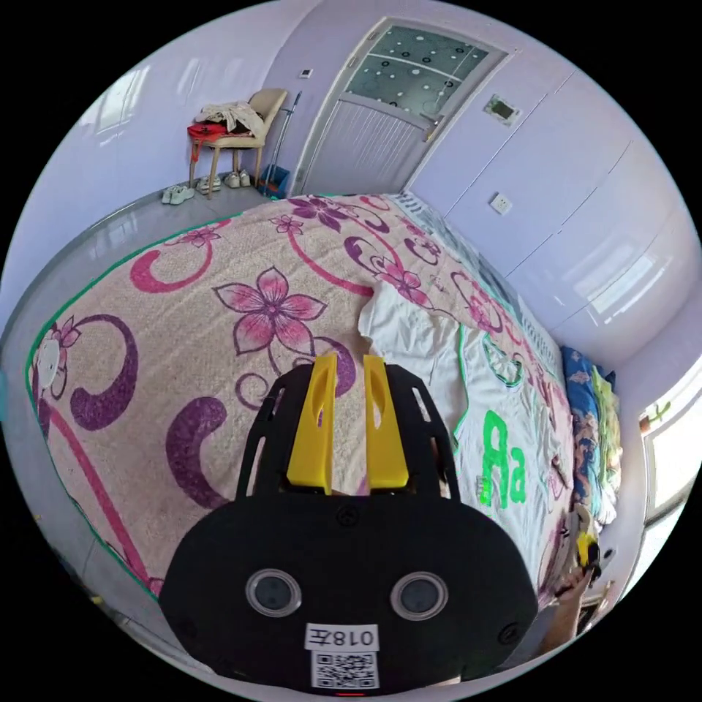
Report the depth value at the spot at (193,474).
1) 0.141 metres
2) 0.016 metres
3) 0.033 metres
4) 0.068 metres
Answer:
1
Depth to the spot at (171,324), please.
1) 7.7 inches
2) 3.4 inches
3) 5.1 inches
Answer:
1
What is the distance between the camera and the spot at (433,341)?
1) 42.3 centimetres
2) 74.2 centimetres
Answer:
1
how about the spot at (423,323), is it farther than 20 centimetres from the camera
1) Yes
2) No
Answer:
1
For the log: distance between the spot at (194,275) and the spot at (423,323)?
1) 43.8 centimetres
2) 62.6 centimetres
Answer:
1
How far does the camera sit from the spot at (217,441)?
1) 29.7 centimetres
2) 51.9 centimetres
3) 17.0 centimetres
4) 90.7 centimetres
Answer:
3
